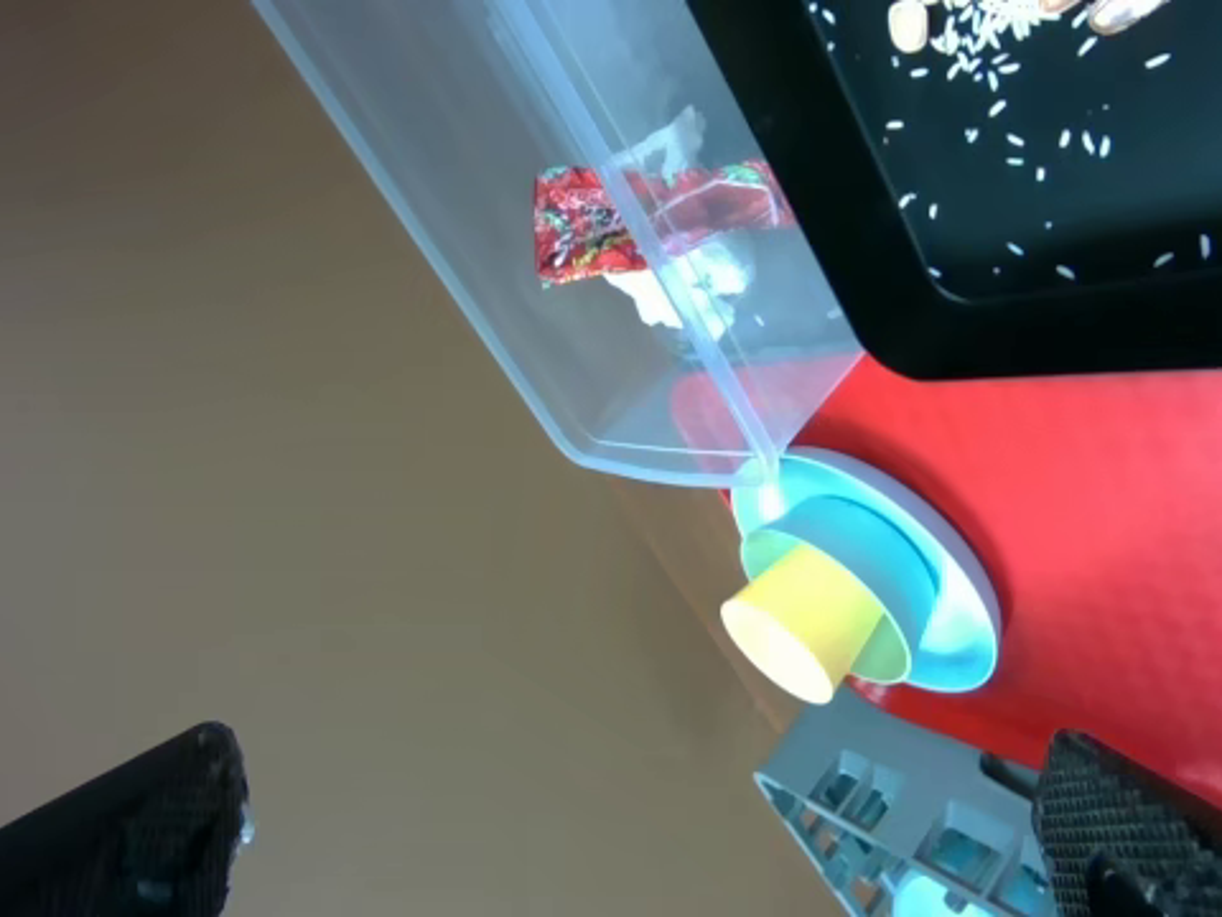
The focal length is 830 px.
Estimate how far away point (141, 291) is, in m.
0.557
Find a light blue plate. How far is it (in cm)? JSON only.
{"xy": [955, 661], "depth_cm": 47.0}
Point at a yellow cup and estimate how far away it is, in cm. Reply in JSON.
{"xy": [803, 620], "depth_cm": 43.0}
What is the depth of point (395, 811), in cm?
65.8
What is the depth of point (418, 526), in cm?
66.1
